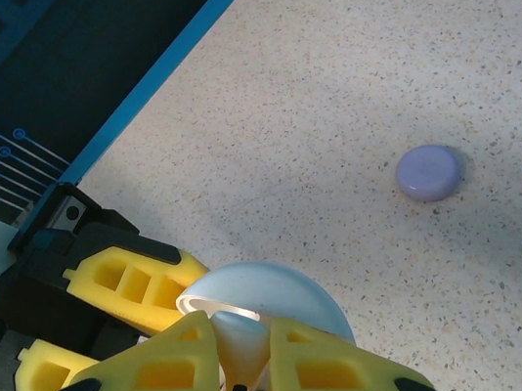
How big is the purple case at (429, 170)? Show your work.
True size ≈ 4.8 cm
Edges: (429, 145), (429, 201)
Apparent size = 201 − 145 = 56 px
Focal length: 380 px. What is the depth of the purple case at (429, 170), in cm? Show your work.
Distance from the camera = focal length × true size / apparent size = 380 × 4.8 / 56 = 32.6 cm
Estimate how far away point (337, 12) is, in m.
0.479
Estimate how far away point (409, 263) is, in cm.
30.6
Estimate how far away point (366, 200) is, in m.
0.348
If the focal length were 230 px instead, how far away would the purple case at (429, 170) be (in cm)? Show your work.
Distance from the camera = focal length × true size / apparent size = 230 × 4.8 / 56 = 19.7 cm
